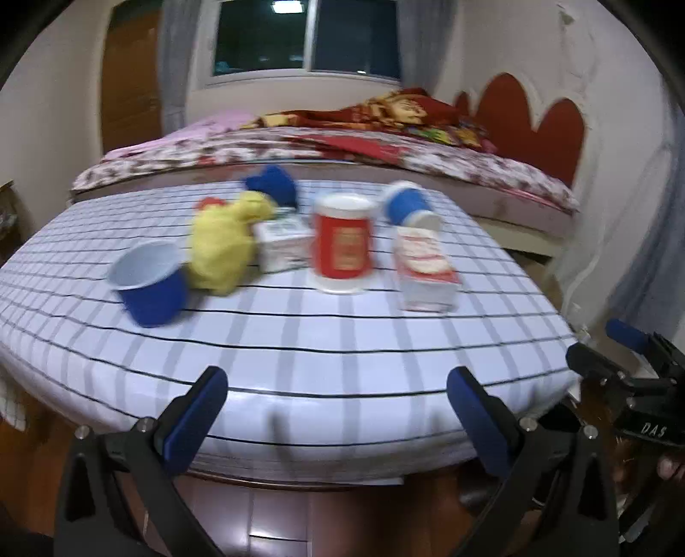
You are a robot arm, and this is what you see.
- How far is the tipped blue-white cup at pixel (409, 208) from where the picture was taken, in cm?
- 31 centimetres
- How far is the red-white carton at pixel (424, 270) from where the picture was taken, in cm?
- 22 centimetres
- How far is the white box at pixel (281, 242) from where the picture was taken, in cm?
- 25 centimetres
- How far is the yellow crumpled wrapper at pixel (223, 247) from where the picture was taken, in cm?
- 21 centimetres
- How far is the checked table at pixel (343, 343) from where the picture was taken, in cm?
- 20 centimetres
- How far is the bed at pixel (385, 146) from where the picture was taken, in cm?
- 62 centimetres
